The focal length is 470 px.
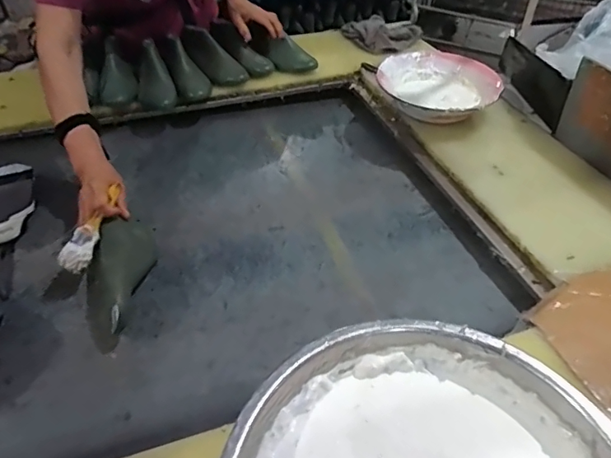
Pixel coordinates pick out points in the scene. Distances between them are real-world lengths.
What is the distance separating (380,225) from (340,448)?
0.454m

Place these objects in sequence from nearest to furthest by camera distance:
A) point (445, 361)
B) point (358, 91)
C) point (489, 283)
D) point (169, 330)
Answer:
point (445, 361), point (169, 330), point (489, 283), point (358, 91)

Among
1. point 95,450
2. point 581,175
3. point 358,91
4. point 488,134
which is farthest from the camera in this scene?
point 358,91

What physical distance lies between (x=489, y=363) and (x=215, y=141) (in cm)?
75.1

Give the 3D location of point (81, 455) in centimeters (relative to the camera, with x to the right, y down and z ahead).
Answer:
(-25.4, 25.6, 54.4)

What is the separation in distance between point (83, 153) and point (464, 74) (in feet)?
2.613

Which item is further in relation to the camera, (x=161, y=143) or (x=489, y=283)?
(x=161, y=143)

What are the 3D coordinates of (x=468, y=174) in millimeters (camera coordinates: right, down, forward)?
(296, -99, 848)

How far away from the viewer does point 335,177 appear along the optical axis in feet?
3.064

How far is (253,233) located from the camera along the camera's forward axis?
2.647 ft

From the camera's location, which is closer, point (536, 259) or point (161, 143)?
point (536, 259)

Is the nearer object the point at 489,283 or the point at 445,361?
the point at 445,361

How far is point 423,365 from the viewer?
500 mm

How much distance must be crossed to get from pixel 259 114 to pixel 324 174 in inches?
10.37

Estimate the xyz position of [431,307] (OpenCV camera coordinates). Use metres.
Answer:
(0.193, 0.120, 0.717)

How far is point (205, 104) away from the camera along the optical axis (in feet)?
3.486

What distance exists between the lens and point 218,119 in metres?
1.083

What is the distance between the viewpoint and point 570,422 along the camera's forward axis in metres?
0.428

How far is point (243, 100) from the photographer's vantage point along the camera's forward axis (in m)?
1.094

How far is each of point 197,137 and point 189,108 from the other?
0.241ft

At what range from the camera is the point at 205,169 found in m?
0.964

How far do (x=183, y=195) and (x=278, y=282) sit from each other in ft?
0.892

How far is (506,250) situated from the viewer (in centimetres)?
73.1
